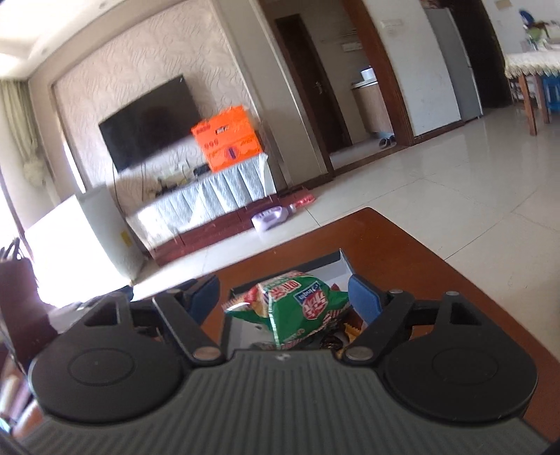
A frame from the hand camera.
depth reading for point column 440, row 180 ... 1.5 m
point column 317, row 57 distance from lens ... 3.0 m
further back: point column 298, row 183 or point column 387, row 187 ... point column 298, row 183
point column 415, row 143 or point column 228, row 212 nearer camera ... point column 228, row 212
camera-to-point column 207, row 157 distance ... 1.8 m
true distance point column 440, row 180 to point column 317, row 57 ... 2.5 m
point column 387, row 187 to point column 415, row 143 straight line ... 1.0 m
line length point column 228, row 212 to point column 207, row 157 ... 0.4 m
